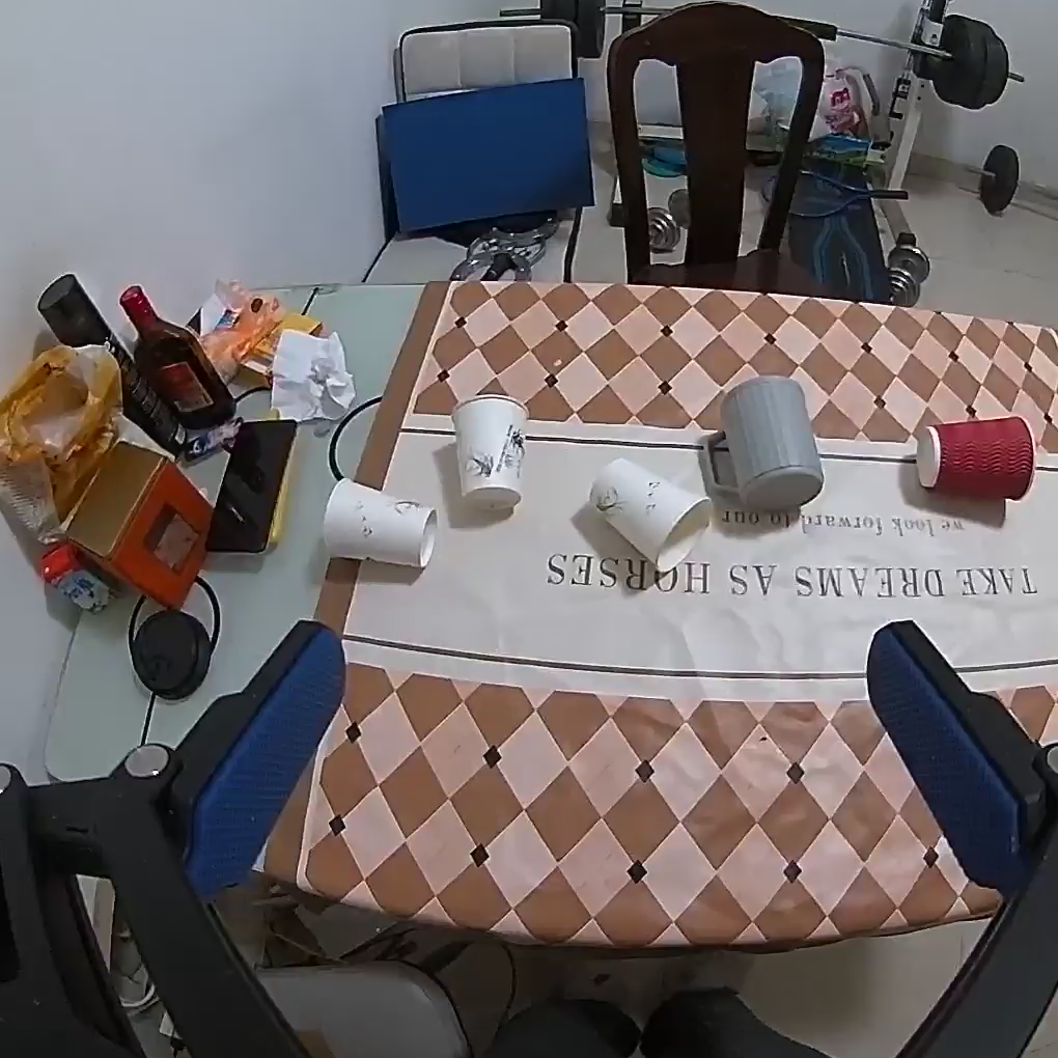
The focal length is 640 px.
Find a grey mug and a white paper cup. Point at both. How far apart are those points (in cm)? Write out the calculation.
Grey mug: at (770, 442), depth ≈ 55.2 cm
White paper cup: at (490, 452), depth ≈ 57.2 cm
Difference across the image ≈ 25.0 cm
Depth difference = 57.2 - 55.2 = 2.0 cm
Distance = √(difference across the image² + depth difference²) = √(25.0² + 2.0²) = 25.1 cm
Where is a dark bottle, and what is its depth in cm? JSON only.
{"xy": [168, 369], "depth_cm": 58.7}
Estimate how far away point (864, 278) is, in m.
1.719
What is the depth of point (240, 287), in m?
0.742
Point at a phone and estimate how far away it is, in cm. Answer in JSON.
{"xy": [251, 489], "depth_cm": 59.3}
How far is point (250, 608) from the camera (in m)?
0.544
